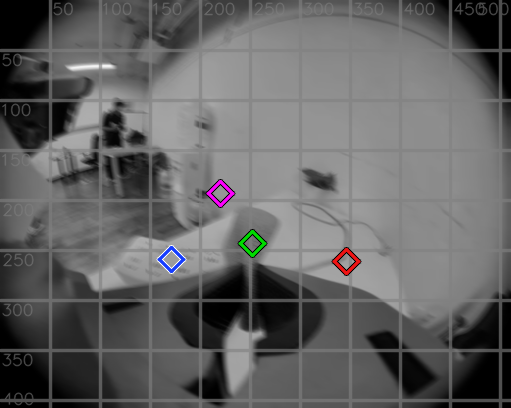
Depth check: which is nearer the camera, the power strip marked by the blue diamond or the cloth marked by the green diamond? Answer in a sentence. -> In the comparison between the power strip marked by the blue diamond and the cloth marked by the green diamond, the closer to the camera is the cloth.
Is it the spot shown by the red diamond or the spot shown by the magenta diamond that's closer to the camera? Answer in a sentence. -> Out of the spot shown by the red diamond and the spot shown by the magenta diamond, closest to the camera is the spot shown by the red diamond.
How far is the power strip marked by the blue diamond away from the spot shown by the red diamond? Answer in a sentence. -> The distance separating the power strip marked by the blue diamond and the spot shown by the red diamond is roughly 0.418 meters.
